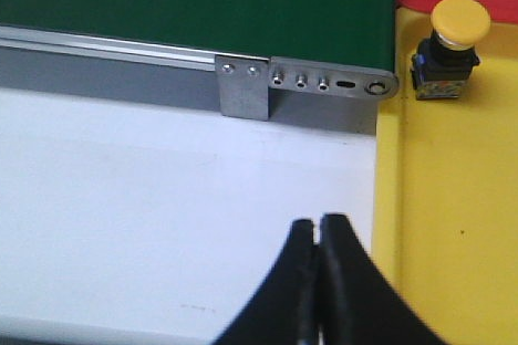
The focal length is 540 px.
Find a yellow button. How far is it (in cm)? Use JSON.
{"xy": [460, 19], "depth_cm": 34.8}
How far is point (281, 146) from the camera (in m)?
0.38
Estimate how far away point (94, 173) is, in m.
0.36
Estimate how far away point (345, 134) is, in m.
0.39
